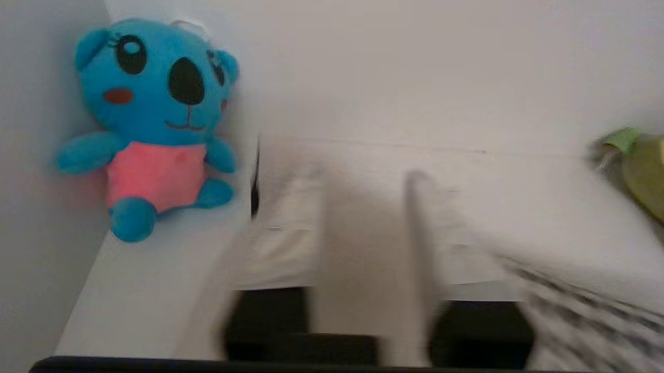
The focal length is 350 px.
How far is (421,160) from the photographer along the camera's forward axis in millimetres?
479

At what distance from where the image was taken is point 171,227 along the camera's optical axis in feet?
1.183

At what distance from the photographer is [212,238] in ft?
1.185

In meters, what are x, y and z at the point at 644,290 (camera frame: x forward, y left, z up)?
(0.381, -0.342, -0.114)

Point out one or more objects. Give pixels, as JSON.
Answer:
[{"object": "blue plush", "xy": [149, 126]}]

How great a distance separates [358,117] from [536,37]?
8.36 inches

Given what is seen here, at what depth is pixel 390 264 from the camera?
36.6cm

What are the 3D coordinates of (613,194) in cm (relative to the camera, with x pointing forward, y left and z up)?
(48.2, -39.1, -1.1)

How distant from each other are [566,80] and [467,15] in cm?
16.2

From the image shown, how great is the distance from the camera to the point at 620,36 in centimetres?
37.6

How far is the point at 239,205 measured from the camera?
0.395 metres

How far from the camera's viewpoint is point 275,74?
1.299 ft

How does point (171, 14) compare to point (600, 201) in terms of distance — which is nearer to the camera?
point (171, 14)

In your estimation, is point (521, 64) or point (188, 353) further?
point (521, 64)

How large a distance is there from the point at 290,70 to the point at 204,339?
28.6 centimetres

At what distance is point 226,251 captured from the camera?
0.352m

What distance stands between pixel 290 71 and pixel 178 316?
0.899ft
